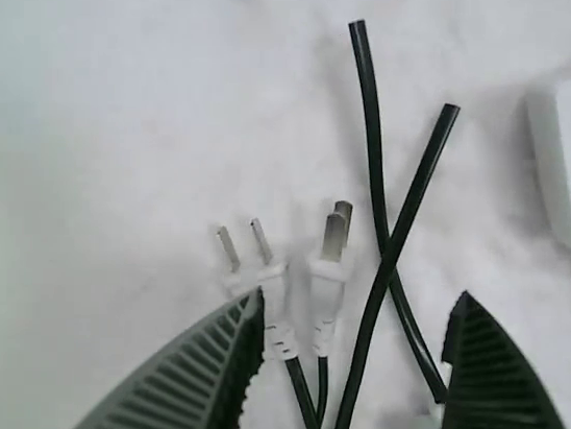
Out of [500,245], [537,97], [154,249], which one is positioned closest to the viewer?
[537,97]

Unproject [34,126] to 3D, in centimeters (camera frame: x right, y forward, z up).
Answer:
(-9.5, 18.0, 3.3)

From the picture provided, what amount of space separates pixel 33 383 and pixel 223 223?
0.116 m

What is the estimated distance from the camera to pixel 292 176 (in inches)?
6.48

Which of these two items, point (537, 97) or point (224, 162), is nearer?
point (537, 97)

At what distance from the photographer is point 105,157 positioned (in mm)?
177

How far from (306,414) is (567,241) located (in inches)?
4.27

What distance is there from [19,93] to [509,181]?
0.177 meters

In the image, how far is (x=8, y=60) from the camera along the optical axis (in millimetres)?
176

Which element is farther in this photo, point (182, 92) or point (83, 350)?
point (83, 350)

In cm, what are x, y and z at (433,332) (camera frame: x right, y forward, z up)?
(5.3, 16.7, -4.2)

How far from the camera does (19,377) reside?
0.207 metres

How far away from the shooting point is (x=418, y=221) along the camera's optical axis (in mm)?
160

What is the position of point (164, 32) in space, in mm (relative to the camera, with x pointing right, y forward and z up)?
(-42, 163, 62)

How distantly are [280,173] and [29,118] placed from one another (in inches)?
3.87

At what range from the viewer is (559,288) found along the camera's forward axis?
0.155 meters

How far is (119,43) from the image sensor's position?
167 mm

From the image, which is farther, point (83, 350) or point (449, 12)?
point (83, 350)

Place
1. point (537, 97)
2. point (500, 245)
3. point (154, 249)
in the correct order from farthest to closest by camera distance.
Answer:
1. point (154, 249)
2. point (500, 245)
3. point (537, 97)

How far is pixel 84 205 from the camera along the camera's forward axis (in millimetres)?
183

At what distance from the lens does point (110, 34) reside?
0.167 m

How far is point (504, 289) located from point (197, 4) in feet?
0.462
